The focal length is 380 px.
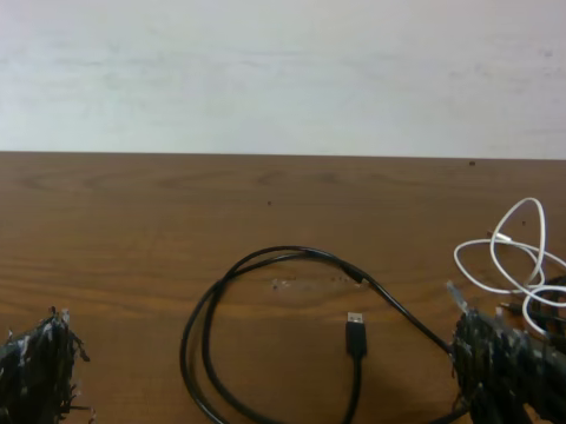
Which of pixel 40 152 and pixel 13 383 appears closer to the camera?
pixel 13 383

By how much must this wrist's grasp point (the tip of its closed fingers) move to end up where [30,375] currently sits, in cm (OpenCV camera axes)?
(-4.5, 0.0, -1.9)

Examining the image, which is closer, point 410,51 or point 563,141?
point 410,51

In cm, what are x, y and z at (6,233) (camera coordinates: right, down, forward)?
(-30.2, 2.4, 39.5)

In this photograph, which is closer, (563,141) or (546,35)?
(546,35)

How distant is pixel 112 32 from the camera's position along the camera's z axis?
1.651 feet

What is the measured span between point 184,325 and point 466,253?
0.30 m

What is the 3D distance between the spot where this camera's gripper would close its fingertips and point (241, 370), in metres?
0.20

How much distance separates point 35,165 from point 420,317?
55.4 centimetres

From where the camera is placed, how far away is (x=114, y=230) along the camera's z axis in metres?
0.41

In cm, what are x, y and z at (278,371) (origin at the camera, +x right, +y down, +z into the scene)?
(-0.3, 11.6, 27.8)

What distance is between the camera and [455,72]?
1.882 ft

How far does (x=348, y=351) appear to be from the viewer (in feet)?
0.98

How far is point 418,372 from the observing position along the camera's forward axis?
286 millimetres

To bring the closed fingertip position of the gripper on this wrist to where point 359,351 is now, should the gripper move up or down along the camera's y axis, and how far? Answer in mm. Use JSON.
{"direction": "down", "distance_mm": 72}

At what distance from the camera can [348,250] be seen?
408 mm

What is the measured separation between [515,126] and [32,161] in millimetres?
749

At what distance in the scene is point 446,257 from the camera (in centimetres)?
40.8

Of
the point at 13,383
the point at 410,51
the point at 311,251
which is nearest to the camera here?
the point at 13,383

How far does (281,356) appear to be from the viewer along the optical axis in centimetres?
29.0

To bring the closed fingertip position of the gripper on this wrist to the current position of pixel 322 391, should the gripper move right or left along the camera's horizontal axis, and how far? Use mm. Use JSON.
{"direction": "right", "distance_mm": 34}

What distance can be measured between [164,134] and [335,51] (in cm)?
28.1

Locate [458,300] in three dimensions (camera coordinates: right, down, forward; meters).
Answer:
(0.155, 0.079, 0.352)

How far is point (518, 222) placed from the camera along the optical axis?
0.48 metres

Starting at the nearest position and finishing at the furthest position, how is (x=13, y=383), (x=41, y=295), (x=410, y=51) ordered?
(x=13, y=383), (x=41, y=295), (x=410, y=51)

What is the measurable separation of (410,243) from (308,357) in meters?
0.19

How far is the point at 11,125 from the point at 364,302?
1.892ft
